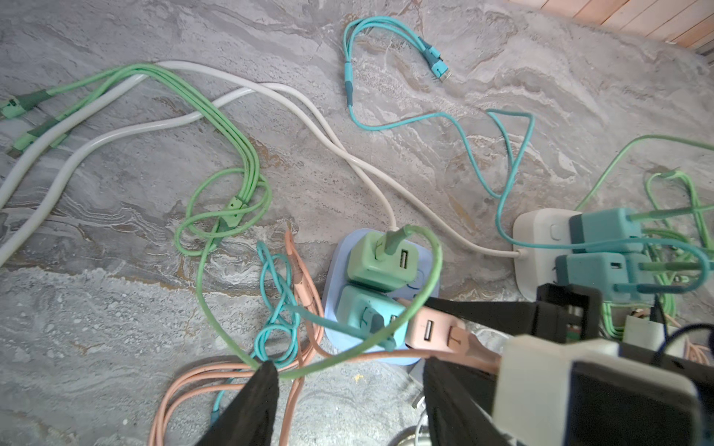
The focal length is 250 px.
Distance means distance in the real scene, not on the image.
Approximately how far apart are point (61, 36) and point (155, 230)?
0.567 ft

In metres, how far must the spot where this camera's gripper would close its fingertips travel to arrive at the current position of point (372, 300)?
0.077

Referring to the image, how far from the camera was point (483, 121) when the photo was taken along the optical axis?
310 millimetres

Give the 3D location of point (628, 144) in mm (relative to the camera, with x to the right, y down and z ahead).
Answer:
(409, -115, 367)

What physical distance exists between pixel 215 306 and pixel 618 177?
1.752 ft

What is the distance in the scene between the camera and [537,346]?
0.280 ft

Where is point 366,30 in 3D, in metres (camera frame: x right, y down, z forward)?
(0.019, -0.211, 0.286)

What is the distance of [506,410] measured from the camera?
87mm

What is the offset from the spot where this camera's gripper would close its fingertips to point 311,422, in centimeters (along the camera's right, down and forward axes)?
(-3.2, 10.3, 11.7)

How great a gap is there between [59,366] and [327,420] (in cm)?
20.1

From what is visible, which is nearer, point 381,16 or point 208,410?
point 208,410

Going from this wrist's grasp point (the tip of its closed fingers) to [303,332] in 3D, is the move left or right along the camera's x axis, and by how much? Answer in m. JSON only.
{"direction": "left", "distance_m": 0.040}

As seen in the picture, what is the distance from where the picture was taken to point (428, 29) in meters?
0.310

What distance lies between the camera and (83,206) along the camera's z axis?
19.4cm

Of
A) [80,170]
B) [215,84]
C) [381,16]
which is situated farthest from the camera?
[381,16]

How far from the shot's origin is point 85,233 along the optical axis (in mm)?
192

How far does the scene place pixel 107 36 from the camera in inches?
8.55

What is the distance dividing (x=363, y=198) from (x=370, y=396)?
0.173m

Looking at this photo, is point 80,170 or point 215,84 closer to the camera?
point 80,170

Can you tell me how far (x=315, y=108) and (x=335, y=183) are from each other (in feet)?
0.244

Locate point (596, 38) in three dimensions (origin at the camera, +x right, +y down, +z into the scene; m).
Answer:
(0.388, -0.279, 0.394)

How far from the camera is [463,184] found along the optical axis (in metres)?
0.288

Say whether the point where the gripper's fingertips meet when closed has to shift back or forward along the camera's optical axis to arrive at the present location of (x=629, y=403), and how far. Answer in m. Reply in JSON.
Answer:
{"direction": "back", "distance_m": 0.028}

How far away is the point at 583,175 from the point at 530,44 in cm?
18.6

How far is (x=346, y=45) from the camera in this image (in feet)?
0.896

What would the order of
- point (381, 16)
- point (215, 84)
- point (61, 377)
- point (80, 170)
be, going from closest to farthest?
point (61, 377) → point (80, 170) → point (215, 84) → point (381, 16)
